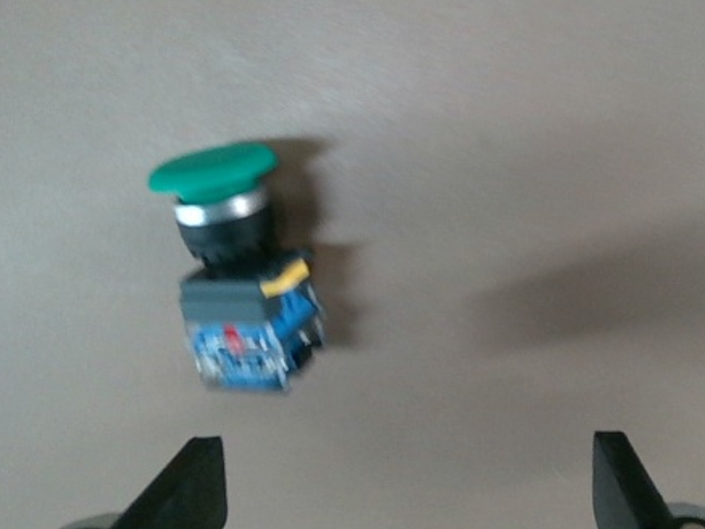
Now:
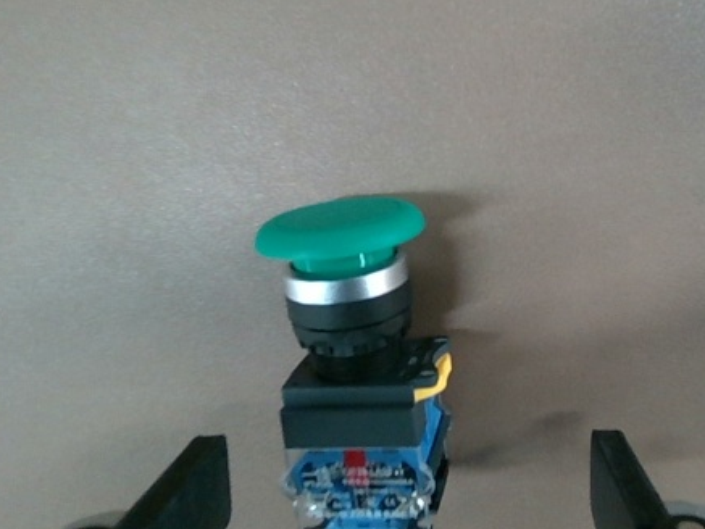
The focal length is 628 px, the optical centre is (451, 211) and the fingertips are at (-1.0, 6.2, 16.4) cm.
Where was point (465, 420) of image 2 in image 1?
[332, 311]
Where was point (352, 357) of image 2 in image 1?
[222, 263]
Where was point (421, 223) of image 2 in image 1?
[272, 162]
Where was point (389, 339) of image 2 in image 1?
[247, 250]
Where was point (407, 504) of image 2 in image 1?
[269, 367]
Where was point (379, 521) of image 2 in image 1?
[253, 380]
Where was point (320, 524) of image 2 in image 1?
[216, 380]
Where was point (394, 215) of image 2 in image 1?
[250, 157]
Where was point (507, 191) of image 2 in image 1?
[348, 137]
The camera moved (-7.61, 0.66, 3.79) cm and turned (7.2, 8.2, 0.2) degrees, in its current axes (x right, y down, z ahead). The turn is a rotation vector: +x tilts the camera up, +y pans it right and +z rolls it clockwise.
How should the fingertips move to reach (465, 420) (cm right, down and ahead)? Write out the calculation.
Same point in image 1: (332, 311)
Lens distortion: small
Corrected for the turn = (332, 311) rotated by (-7.2, -8.2, -0.2) degrees = (231, 400)
Disparity in x = 231 - 465 = -234 px
Pixels from centre = 231 - 451 = -220 px
Depth = (focal length · move right - pixels from centre · move ahead) / disparity = (628 · (-7.61) - (-220) · 3.79) / (-234) = (-4779.08 - (-833.8)) / (-234) = -3945.28 / (-234) = 16.9 cm
Right of the camera = (x - centre x) · depth / focal length = (465 - 451) · 16.9 / 628 = 0.4 cm
Down from the camera = (y - centre y) · depth / focal length = (420 - 211) · 16.9 / 628 = 5.6 cm
From the fingertips = (right, down, depth) - fingertips = (0.4, 5.6, 16.9) - (-1.0, 6.2, 16.4) = (1.4, -0.6, 0.5) cm
If I closed now, would that point be between the fingertips? maybe
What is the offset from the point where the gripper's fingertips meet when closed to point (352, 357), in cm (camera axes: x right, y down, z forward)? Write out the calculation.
Same point in image 1: (222, 263)
Lens distortion: small
Corrected for the turn = (222, 263) rotated by (-7.2, -8.2, -0.2) degrees = (108, 351)
Disparity in x = 108 - 352 = -244 px
Pixels from centre = 108 - 451 = -343 px
Depth = (focal length · move right - pixels from centre · move ahead) / disparity = (628 · (-7.61) - (-343) · 3.79) / (-244) = (-4779.08 - (-1299.97)) / (-244) = -3479.11 / (-244) = 14.3 cm
Right of the camera = (x - centre x) · depth / focal length = (352 - 451) · 14.3 / 628 = -2.3 cm
Down from the camera = (y - centre y) · depth / focal length = (357 - 211) · 14.3 / 628 = 3.3 cm
From the fingertips = (right, down, depth) - fingertips = (-2.3, 3.3, 14.3) - (-1.0, 6.2, 16.4) = (-1.3, -2.9, -2.1) cm
If I closed now, would that point be between the fingertips? no
